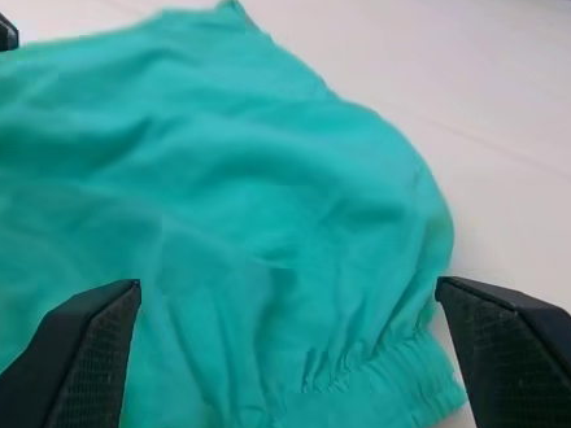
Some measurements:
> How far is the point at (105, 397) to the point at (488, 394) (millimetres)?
62 millimetres
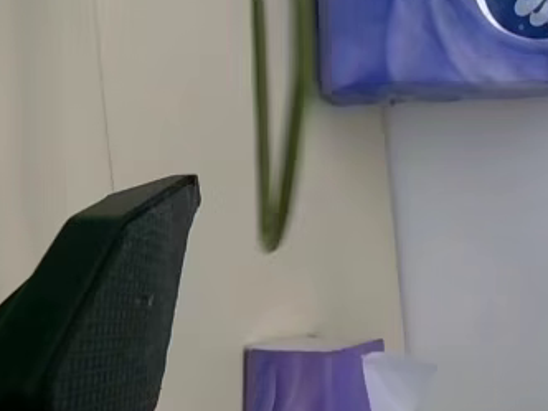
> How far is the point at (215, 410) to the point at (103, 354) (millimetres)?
331 millimetres
